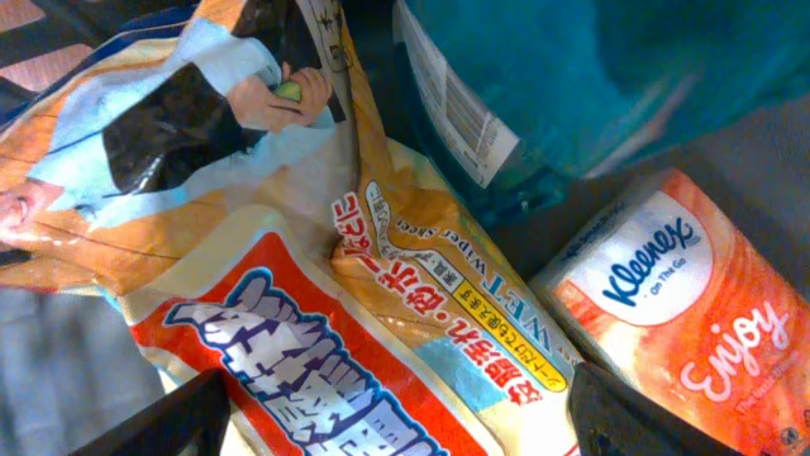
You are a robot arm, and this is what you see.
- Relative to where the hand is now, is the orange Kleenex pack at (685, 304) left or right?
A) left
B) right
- B
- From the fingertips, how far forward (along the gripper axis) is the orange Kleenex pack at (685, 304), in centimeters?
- 1.3 cm
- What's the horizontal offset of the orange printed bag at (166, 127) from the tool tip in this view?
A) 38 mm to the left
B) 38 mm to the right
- A
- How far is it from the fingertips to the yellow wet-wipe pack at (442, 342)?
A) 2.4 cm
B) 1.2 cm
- B
